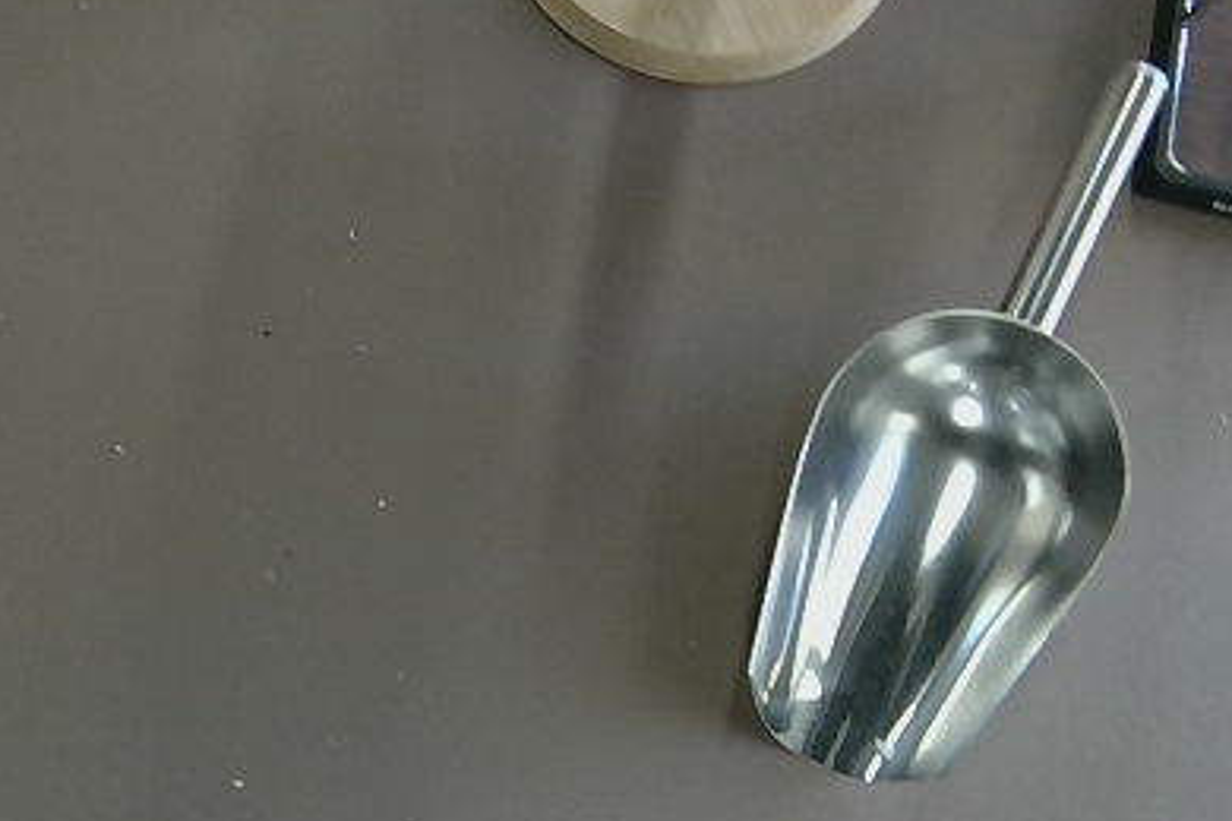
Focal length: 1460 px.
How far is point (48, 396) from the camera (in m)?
0.473
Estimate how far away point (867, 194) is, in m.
0.510
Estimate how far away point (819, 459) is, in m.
0.449
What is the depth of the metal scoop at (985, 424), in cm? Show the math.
True size ≈ 24.1 cm
Edge pixels: (818, 760), (1161, 73)
Size in the image = √((1161 − 818)² + (760 − 73)²) = 768 px
Depth = focal length × true size / size in the image = 1460 × 24.1 / 768 = 45.8 cm
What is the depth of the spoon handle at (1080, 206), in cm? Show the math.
True size ≈ 9.0 cm
Edge pixels: (1026, 320), (1149, 64)
Size in the image = √((1149 − 1026)² + (320 − 64)²) = 284 px
Depth = focal length × true size / size in the image = 1460 × 9.0 / 284 = 46.3 cm
